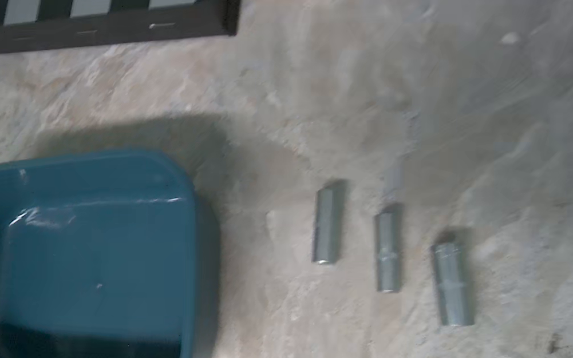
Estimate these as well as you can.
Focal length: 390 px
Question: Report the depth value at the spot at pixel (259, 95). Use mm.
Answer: 309 millimeters, roughly.

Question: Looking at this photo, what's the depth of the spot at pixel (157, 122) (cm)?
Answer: I'd estimate 32.5 centimeters.

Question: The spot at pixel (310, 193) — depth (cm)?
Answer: It's about 28.0 centimeters away.

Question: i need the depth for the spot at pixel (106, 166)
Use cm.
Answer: Roughly 26.5 centimeters from the viewpoint.

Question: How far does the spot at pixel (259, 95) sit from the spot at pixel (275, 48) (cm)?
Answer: Approximately 3.7 centimeters.

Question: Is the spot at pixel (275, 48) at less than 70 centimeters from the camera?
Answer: Yes

